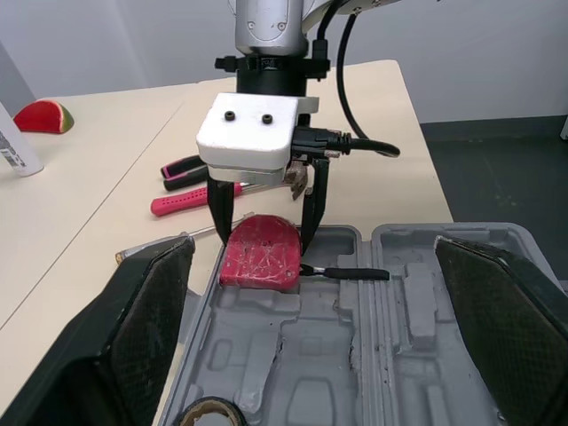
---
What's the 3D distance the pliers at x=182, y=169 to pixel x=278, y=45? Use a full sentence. distance from the pliers at x=182, y=169 to pixel x=278, y=45 is roughly 267 mm
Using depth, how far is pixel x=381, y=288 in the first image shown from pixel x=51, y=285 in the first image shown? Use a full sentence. Measured point to point, pixel x=381, y=288 in the first image shown and pixel x=51, y=285 in the first image shown are 305 mm apart.
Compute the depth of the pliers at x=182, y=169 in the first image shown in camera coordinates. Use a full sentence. The z-distance from the camera to the pliers at x=182, y=169 in the first image shown is 435 mm.
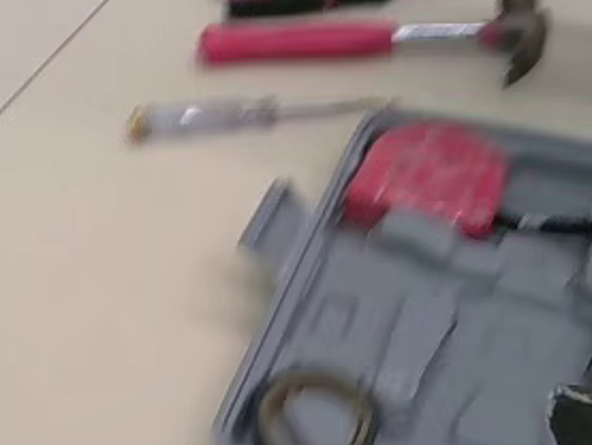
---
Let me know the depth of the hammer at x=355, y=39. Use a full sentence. The camera is separated from the hammer at x=355, y=39 by 457 mm.
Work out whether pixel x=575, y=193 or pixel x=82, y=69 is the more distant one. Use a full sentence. Of pixel x=575, y=193 and pixel x=82, y=69, the camera is farther from pixel x=82, y=69.
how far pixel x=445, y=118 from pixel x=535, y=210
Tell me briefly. distance from pixel x=445, y=118 to pixel x=535, y=210 is roughly 57 mm
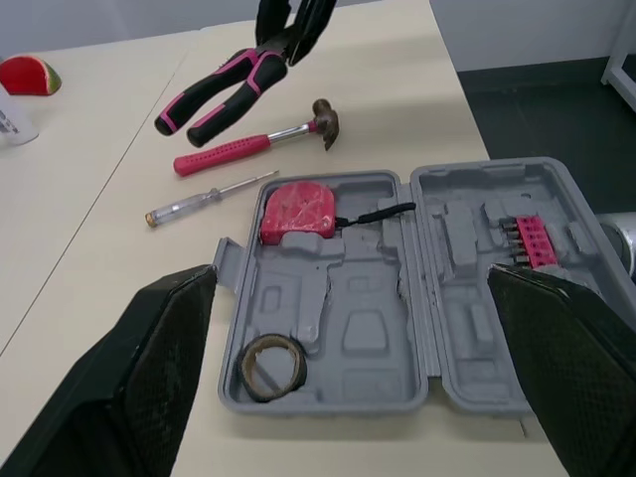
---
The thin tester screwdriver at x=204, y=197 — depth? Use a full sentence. The z-distance from the camera to the thin tester screwdriver at x=204, y=197 is 363 mm.
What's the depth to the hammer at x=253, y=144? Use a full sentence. The z-distance from the camera to the hammer at x=253, y=144 is 404 mm.
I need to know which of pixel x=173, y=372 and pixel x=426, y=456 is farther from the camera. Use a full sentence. In this photo, of pixel x=173, y=372 and pixel x=426, y=456, the more distant one is pixel x=426, y=456.
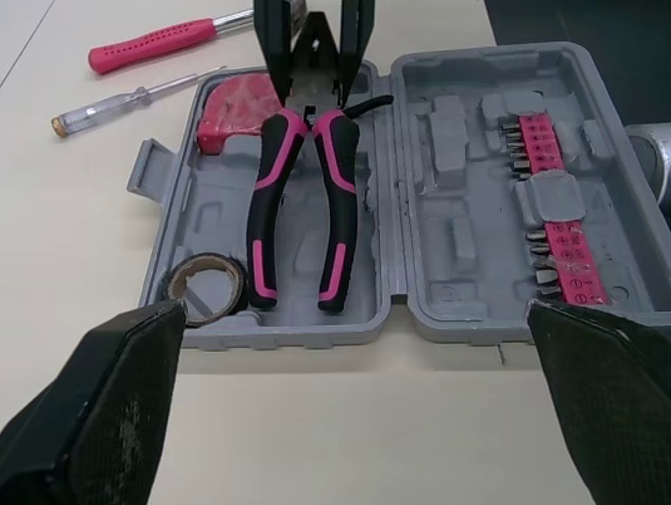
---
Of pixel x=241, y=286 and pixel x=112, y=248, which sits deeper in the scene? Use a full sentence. Of pixel x=241, y=286 and pixel x=112, y=248, the more remote from the camera is pixel x=112, y=248.
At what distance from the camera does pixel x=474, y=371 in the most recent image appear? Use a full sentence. The camera sees pixel x=474, y=371 in the most recent image at a depth of 219 mm.
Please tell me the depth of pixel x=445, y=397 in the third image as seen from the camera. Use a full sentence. Pixel x=445, y=397 in the third image lies at roughly 222 mm from the camera.
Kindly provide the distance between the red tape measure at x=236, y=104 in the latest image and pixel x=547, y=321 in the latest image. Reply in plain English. Straight-line distance, the red tape measure at x=236, y=104 in the latest image to pixel x=547, y=321 in the latest image: 258 mm.
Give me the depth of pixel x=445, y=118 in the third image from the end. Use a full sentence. The camera is separated from pixel x=445, y=118 in the third image from the end by 383 mm.
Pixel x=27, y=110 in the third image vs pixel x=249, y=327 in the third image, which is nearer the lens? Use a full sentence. Of pixel x=27, y=110 in the third image and pixel x=249, y=327 in the third image, the one in front from the camera's view is pixel x=249, y=327 in the third image.
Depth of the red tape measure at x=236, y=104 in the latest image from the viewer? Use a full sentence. The distance from the camera to the red tape measure at x=236, y=104 in the latest image comes out to 307 mm.
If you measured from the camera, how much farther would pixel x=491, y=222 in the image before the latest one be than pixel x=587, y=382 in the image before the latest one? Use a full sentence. Pixel x=491, y=222 in the image before the latest one is more remote from the camera than pixel x=587, y=382 in the image before the latest one by 215 mm.
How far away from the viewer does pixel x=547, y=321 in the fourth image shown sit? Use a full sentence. The distance from the camera to pixel x=547, y=321 in the fourth image shown is 96 mm.
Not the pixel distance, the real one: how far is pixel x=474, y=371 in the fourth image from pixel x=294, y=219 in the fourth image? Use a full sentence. The distance separating pixel x=474, y=371 in the fourth image and pixel x=294, y=219 in the fourth image is roughly 123 mm.
